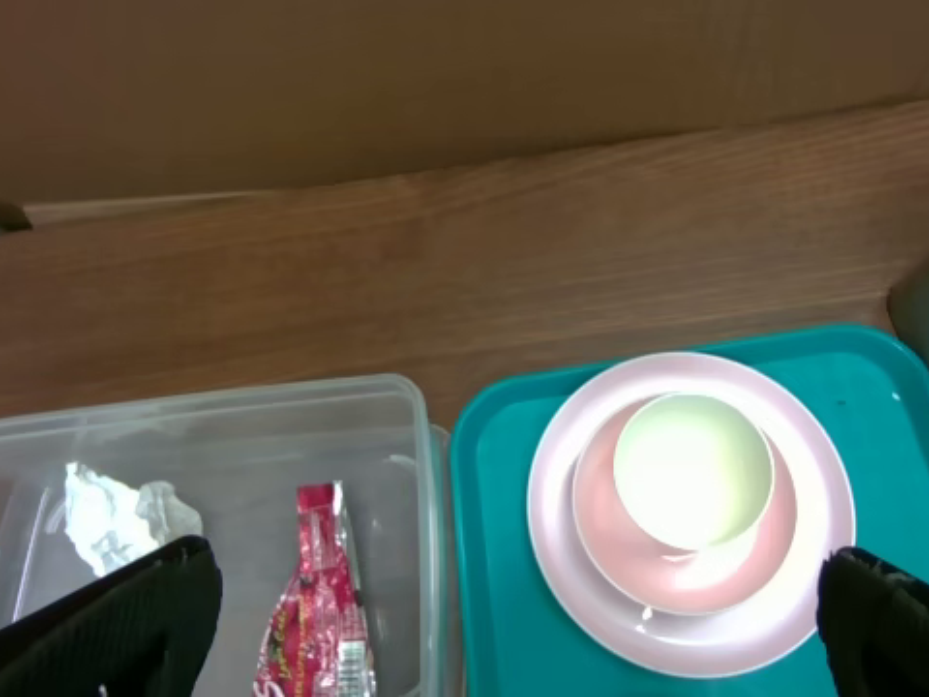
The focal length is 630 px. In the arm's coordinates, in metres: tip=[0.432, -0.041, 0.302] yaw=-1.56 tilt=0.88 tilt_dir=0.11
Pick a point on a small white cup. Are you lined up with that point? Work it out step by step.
Small white cup: at (695, 457)
Where the gripper would land if it went straight down: (576, 613)
Gap right in the image ≈ 0.062 m
Gap up in the image ≈ 0.068 m
Image right, in the arm's axes = (cos(yaw), sin(yaw)) = (cos(-1.56), sin(-1.56)) = (0.011, -1.000)
Image up, in the arm's axes = (-sin(yaw), cos(yaw)) = (1.000, 0.011)
Move = gap right × image right + gap up × image up = 0.062 × (0.011, -1.000) + 0.068 × (1.000, 0.011) = (0.069, -0.061) m
Goal = tip + move = (0.432, -0.041) + (0.069, -0.061) = (0.501, -0.102) m
Length of the move = √(0.069² + (-0.061)²) = 0.092 m
Lined up (within 0.02 m)? 0.092 ≥ 0.02, so no
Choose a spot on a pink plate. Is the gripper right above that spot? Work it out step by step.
Pink plate: at (720, 645)
Where the gripper would land if it went straight down: (576, 613)
Gap right in the image ≈ 0.078 m
Gap up in the image ≈ -0.016 m
Image right, in the arm's axes = (cos(yaw), sin(yaw)) = (cos(-1.56), sin(-1.56)) = (0.011, -1.000)
Image up, in the arm's axes = (-sin(yaw), cos(yaw)) = (1.000, 0.011)
Move = gap right × image right + gap up × image up = 0.078 × (0.011, -1.000) + (-0.016) × (1.000, 0.011) = (-0.015, -0.078) m
Goal = tip + move = (0.432, -0.041) + (-0.015, -0.078) = (0.417, -0.119) m
Length of the move = √((-0.015)² + (-0.078)²) = 0.079 m
Lined up (within 0.02 m)? 0.079 ≥ 0.02, so no
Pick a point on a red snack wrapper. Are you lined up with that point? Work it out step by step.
Red snack wrapper: at (316, 661)
Where the gripper would land if it went straight down: (576, 613)
Gap right in the image ≈ -0.149 m
Gap up in the image ≈ -0.026 m
Image right, in the arm's axes = (cos(yaw), sin(yaw)) = (cos(-1.56), sin(-1.56)) = (0.011, -1.000)
Image up, in the arm's axes = (-sin(yaw), cos(yaw)) = (1.000, 0.011)
Move = gap right × image right + gap up × image up = -0.149 × (0.011, -1.000) + (-0.026) × (1.000, 0.011) = (-0.028, 0.149) m
Goal = tip + move = (0.432, -0.041) + (-0.028, 0.149) = (0.404, 0.108) m
Length of the move = √((-0.028)² + 0.149²) = 0.152 m
Lined up (within 0.02 m)? 0.152 ≥ 0.02, so no
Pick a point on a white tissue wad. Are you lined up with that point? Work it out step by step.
White tissue wad: at (122, 521)
Where the gripper would land if it went straight down: (576, 613)
Gap right in the image ≈ -0.260 m
Gap up in the image ≈ 0.046 m
Image right, in the arm's axes = (cos(yaw), sin(yaw)) = (cos(-1.56), sin(-1.56)) = (0.011, -1.000)
Image up, in the arm's axes = (-sin(yaw), cos(yaw)) = (1.000, 0.011)
Move = gap right × image right + gap up × image up = -0.260 × (0.011, -1.000) + 0.046 × (1.000, 0.011) = (0.043, 0.261) m
Goal = tip + move = (0.432, -0.041) + (0.043, 0.261) = (0.475, 0.220) m
Length of the move = √(0.043² + 0.261²) = 0.265 m
Lined up (within 0.02 m)? 0.265 ≥ 0.02, so no
